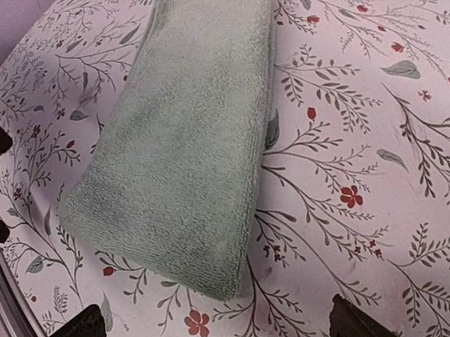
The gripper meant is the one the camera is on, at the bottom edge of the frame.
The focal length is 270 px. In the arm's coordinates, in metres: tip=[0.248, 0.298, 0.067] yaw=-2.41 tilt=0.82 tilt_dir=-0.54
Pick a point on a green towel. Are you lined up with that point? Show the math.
Green towel: pixel (163, 198)
Spot straight below the gripper: (247, 303)
Gap right in the picture: about -0.049 m
Gap up in the picture: about 0.067 m
Picture right, in the arm's axes = (cos(yaw), sin(yaw)) = (cos(-2.41), sin(-2.41)) = (-0.744, -0.668)
Picture up, in the arm's axes = (-sin(yaw), cos(yaw)) = (0.668, -0.744)
Move = gap right * picture right + gap up * picture up = -0.049 * (-0.744, -0.668) + 0.067 * (0.668, -0.744) = (0.081, -0.017) m
Target = tip + move = (0.248, 0.298) + (0.081, -0.017) = (0.329, 0.281) m
Length of the move = sqrt(0.081^2 + (-0.017)^2) = 0.083 m
Lined up (within 0.02 m)? 0.083 >= 0.02, so no
